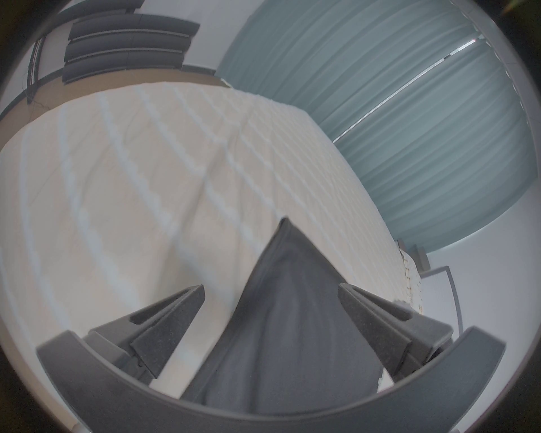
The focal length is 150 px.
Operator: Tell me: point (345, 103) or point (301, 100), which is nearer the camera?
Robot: Point (345, 103)
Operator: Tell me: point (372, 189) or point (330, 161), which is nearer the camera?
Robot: Point (330, 161)
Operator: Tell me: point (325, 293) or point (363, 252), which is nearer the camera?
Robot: Point (325, 293)
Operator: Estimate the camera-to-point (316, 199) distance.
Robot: Roughly 366 mm
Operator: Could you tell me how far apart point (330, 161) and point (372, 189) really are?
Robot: Roughly 907 mm
